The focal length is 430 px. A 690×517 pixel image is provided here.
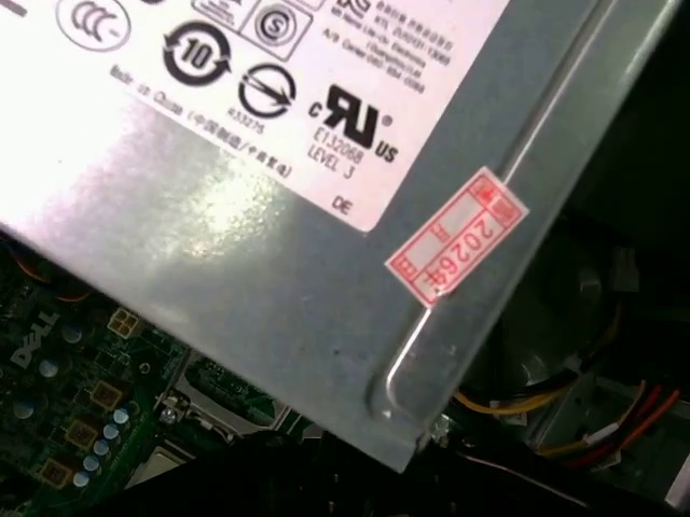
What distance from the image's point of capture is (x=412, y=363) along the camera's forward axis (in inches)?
1.71

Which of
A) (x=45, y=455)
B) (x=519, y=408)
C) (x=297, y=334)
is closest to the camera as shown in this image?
(x=297, y=334)

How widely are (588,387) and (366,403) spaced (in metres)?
0.190

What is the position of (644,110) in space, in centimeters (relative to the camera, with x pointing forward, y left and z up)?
(19.8, -14.1, 7.3)

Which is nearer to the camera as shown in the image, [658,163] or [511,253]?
[511,253]

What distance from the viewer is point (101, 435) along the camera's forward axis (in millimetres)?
175

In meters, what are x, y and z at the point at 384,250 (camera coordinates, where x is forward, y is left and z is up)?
(0.044, -0.004, 0.002)

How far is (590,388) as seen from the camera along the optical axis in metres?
0.193

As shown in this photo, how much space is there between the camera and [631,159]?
0.637 ft

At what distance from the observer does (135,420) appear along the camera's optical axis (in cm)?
17.9

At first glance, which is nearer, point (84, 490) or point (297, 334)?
point (297, 334)

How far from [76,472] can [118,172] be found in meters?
0.184

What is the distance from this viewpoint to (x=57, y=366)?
17.7 centimetres

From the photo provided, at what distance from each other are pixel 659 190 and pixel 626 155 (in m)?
0.021

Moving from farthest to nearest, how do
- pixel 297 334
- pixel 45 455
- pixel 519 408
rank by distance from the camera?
pixel 45 455 → pixel 519 408 → pixel 297 334

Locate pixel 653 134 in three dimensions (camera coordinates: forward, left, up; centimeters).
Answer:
(19.7, -14.5, 6.2)

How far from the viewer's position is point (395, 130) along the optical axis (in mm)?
44

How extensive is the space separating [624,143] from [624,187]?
0.022 metres

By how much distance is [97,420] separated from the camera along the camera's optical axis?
0.583 feet

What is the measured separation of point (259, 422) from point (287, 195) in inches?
6.29

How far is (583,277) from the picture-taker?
20.2cm

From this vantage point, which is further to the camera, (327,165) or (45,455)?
(45,455)

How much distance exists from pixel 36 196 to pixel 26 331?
0.175 meters
